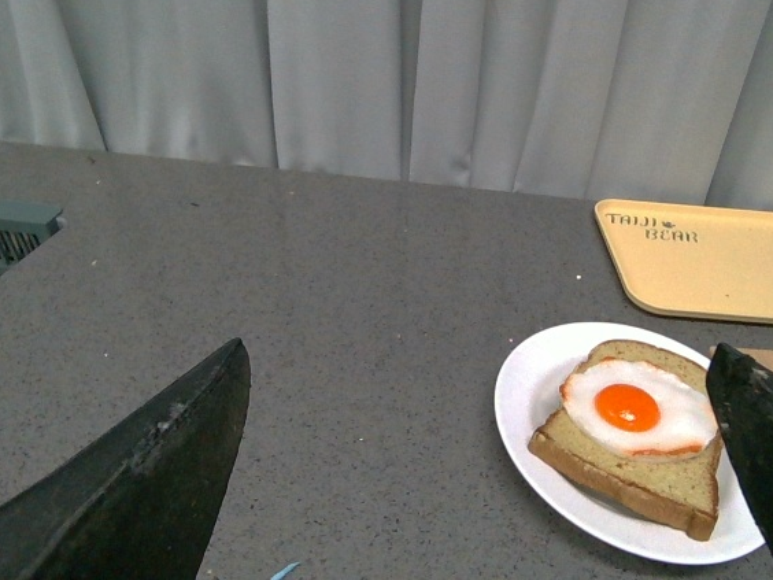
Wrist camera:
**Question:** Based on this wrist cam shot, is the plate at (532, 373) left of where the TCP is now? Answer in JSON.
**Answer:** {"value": false}

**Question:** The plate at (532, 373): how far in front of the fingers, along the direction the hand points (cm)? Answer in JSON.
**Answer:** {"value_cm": 25}

